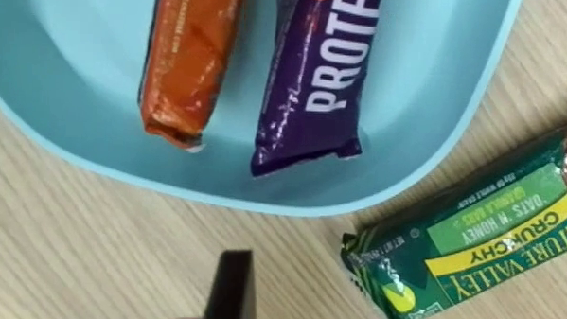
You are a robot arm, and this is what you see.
- Where along the depth axis is the green granola bar seen at column 517, row 221, counting from the camera?
A) 25.5 centimeters B) 47.1 centimeters
- A) 25.5 centimeters
- Given point column 6, row 201 and point column 251, row 17, return the one farther from the camera.
A) point column 251, row 17 B) point column 6, row 201
- B) point column 6, row 201
- What is the distance between the camera and point column 235, row 94?
A) 27.0 centimeters B) 19.1 centimeters
- A) 27.0 centimeters
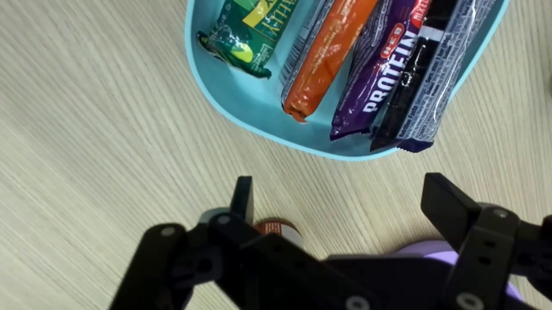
- Where along the depth axis is the orange-wrapped bar seen at column 329, row 60, counting from the camera?
A) 19.0 centimeters B) 8.8 centimeters
- A) 19.0 centimeters
- Given the black-and-silver wrapped bar seen at column 431, row 77 and the wood-grain table seen at column 107, row 129, return the one farther from the camera.
A) the black-and-silver wrapped bar B) the wood-grain table
- B) the wood-grain table
- What is the distance between the camera and the green Nature Valley bar seen at column 254, row 38?
A) 9.0 centimeters B) 19.7 centimeters C) 6.0 centimeters D) 13.3 centimeters
- B) 19.7 centimeters
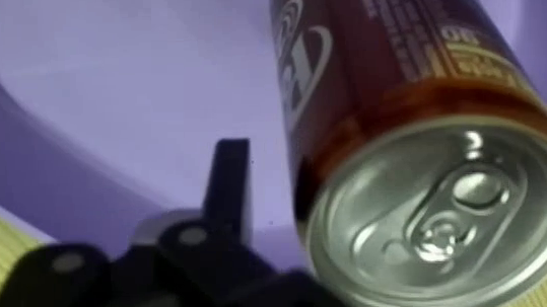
- Where along the depth axis is point column 185, row 201, counting from the camera?
A) 61.0 centimeters B) 12.9 centimeters C) 28.0 centimeters
- C) 28.0 centimeters
- Given point column 236, row 249 and point column 20, row 22, return the one farther from the camera.
A) point column 236, row 249 B) point column 20, row 22
- B) point column 20, row 22
- What is the distance between the camera and point column 7, row 164?
A) 36.4 centimeters B) 24.6 centimeters C) 11.2 centimeters D) 16.6 centimeters
- B) 24.6 centimeters
